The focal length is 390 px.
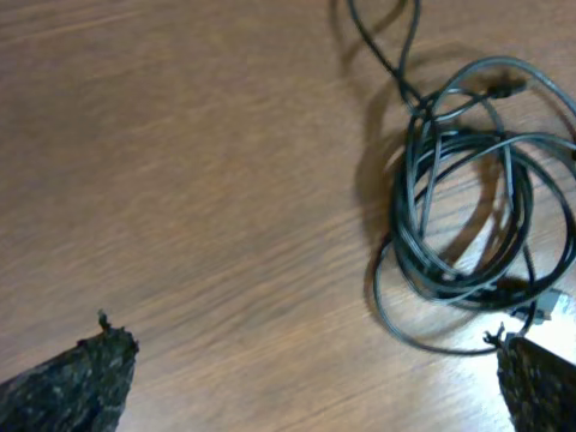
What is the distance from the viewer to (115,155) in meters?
0.202

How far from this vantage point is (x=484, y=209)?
0.222 metres

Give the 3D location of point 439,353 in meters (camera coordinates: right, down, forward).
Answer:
(0.090, 0.082, 0.224)

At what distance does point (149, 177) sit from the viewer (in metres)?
0.204

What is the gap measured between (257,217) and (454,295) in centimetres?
11.8

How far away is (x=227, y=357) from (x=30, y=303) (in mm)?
100

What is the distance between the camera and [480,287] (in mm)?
204

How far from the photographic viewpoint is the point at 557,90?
8.41 inches

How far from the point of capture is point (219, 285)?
211 millimetres

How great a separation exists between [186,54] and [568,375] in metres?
0.203

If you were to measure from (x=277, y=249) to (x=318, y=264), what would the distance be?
24mm

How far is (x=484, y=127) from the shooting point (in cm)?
21.9

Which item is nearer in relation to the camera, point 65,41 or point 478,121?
point 65,41

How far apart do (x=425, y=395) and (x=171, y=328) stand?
0.152m

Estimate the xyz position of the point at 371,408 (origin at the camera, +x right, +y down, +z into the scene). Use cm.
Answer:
(4.9, 11.3, 22.4)

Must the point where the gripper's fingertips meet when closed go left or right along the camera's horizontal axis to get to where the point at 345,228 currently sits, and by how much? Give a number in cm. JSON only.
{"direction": "right", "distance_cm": 2.4}

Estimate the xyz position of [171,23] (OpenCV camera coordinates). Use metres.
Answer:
(-0.058, -0.096, 0.200)

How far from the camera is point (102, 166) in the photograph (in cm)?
20.2

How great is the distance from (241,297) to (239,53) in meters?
0.128

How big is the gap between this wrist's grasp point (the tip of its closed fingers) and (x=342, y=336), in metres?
0.131

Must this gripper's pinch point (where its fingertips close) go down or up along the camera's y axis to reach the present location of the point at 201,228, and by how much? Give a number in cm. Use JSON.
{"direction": "up", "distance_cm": 2.7}

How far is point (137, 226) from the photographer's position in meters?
0.205

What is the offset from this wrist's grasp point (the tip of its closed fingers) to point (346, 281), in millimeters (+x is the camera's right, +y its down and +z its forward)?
(25, 3, 122)

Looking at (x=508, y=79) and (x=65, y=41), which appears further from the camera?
(x=508, y=79)
